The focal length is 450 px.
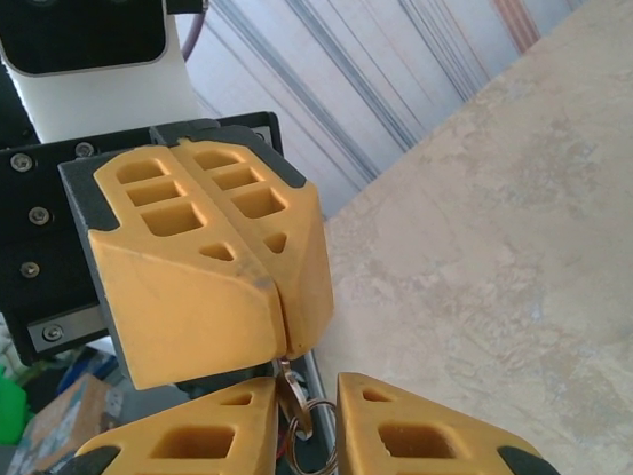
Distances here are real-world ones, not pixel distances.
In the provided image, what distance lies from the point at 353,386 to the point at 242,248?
0.03m

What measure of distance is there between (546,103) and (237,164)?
20.29 inches

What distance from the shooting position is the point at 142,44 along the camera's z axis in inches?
4.98

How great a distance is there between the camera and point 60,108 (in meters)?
0.12

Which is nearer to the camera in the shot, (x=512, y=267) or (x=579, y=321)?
(x=579, y=321)

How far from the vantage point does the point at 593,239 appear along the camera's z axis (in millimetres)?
382

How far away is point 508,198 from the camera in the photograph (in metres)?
0.47

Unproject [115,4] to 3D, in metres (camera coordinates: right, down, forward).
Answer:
(-0.054, -0.062, 0.117)

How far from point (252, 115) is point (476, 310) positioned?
12.72 inches

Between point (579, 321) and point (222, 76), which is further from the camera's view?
point (222, 76)

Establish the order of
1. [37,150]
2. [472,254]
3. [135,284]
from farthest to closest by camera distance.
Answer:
[472,254] > [37,150] > [135,284]

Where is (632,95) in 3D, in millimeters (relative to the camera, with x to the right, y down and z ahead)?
(311, -140, 446)

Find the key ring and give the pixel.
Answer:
(306, 428)

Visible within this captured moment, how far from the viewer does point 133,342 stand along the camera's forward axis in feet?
0.29

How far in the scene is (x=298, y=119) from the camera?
2.172 feet

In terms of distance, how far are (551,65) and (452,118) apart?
13.1cm

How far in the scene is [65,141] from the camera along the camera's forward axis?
4.82 inches

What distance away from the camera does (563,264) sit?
0.39 meters
